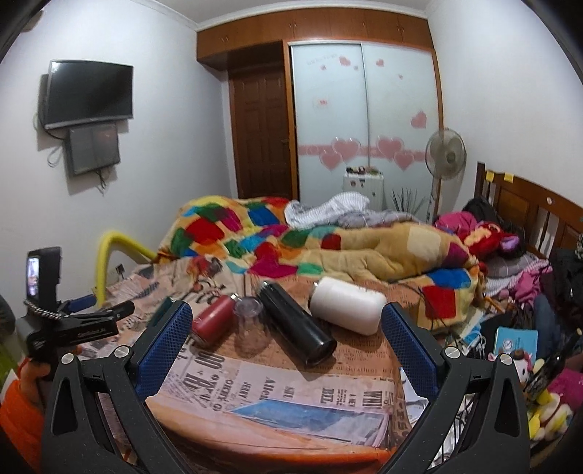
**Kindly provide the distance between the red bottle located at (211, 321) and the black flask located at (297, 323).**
0.158 m

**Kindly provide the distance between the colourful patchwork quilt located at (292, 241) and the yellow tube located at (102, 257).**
1.176 m

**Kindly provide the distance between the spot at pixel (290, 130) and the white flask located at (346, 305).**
2.007 m

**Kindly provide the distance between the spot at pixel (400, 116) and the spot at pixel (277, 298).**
2.146 m

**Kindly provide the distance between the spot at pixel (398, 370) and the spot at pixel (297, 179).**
2.077 m

